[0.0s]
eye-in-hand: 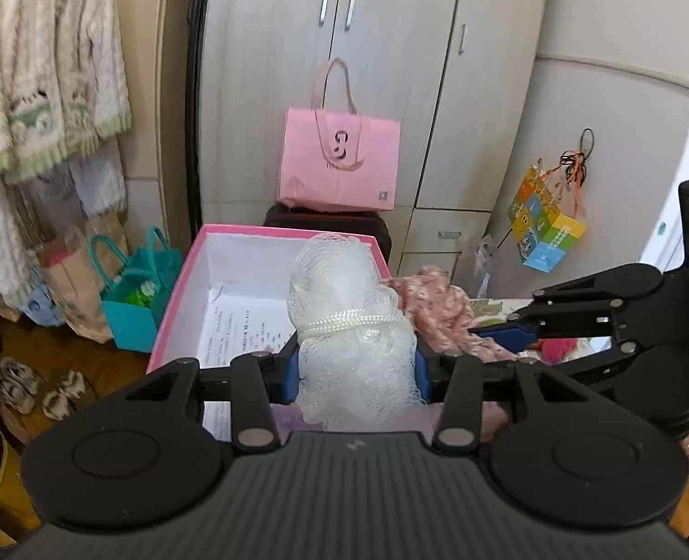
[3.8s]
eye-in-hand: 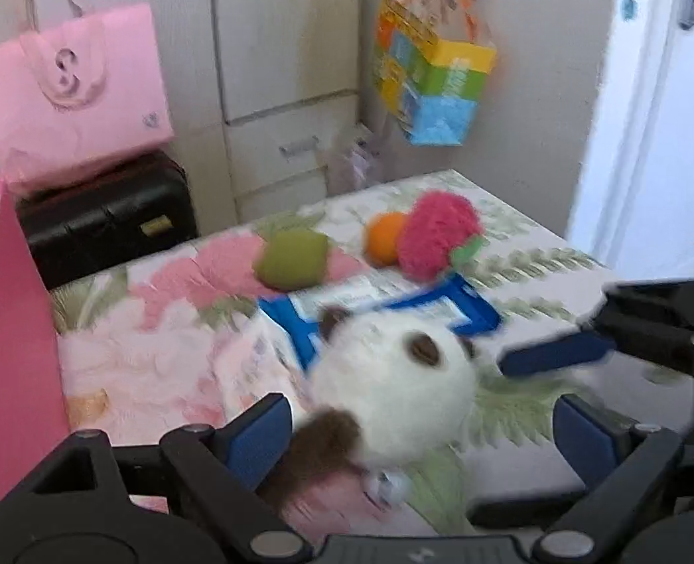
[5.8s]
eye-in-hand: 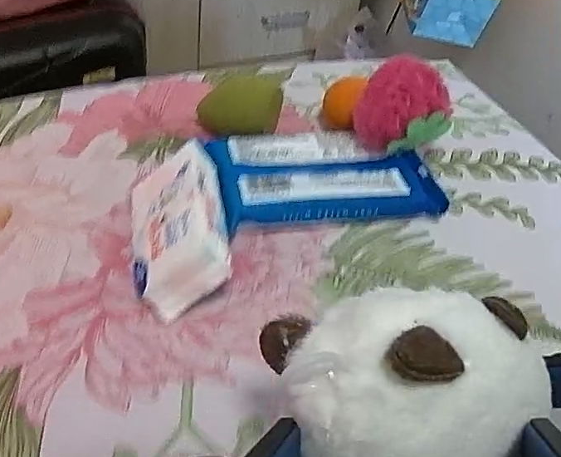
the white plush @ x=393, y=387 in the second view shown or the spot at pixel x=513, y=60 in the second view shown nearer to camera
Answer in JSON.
{"answer": "white plush @ x=393, y=387 in the second view shown"}
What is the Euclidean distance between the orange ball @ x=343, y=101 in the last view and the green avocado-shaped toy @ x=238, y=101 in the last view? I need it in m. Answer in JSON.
{"answer_m": 0.065}
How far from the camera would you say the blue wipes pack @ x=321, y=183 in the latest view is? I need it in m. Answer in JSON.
{"answer_m": 0.329}
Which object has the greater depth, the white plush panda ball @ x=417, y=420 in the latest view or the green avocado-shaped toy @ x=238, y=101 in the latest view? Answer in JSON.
{"answer": "green avocado-shaped toy"}
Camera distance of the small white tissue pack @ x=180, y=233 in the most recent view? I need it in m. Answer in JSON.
{"answer_m": 0.271}
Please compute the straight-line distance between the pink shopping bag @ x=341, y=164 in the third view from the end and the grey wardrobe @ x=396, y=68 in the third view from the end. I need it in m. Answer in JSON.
{"answer_m": 0.334}
